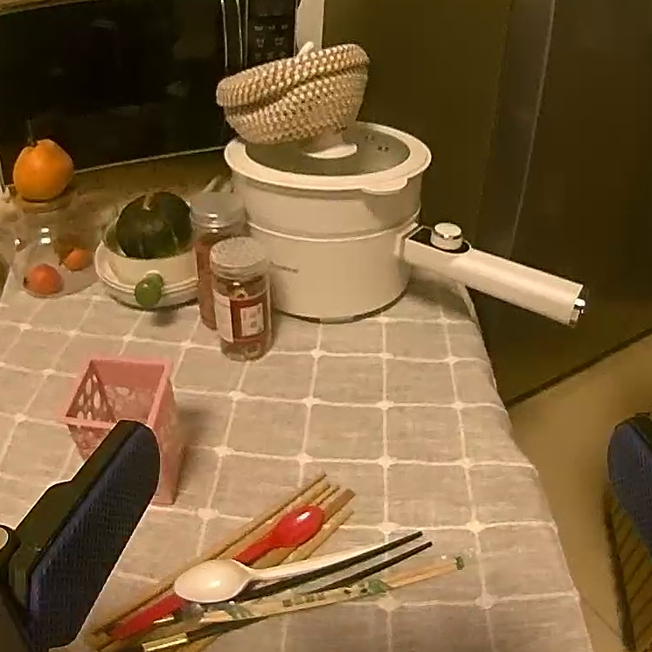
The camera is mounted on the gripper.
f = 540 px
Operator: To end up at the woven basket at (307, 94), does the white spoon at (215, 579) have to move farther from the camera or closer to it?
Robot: farther
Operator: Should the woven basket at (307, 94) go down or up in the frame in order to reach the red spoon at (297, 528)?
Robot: down
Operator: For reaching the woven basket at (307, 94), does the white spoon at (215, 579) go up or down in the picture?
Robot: up
